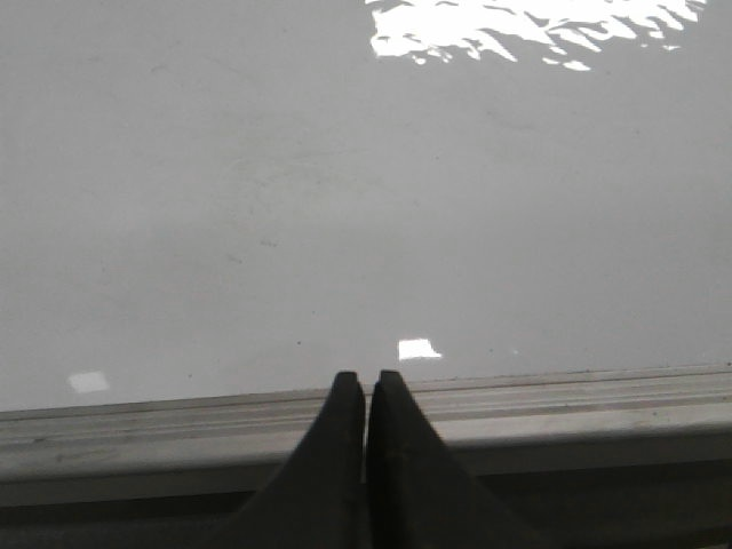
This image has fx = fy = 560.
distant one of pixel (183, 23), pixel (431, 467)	pixel (183, 23)
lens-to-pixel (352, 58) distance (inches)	7
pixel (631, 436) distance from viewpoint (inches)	7
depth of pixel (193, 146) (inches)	7
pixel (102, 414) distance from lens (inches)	7
